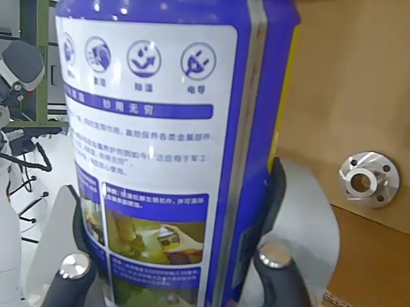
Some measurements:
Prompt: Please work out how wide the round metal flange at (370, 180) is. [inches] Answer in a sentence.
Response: The round metal flange at (370, 180) is roughly 2.0 in across.

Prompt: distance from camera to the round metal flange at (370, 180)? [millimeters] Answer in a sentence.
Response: The camera is separated from the round metal flange at (370, 180) by 310 mm.

